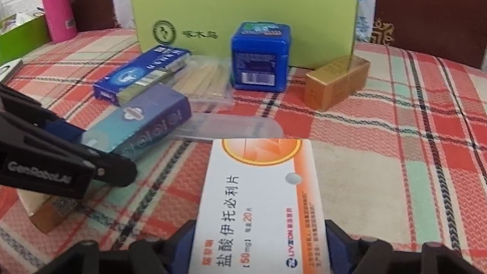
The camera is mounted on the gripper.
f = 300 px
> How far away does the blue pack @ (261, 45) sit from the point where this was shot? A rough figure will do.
26 centimetres
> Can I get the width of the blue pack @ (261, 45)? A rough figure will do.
5 centimetres
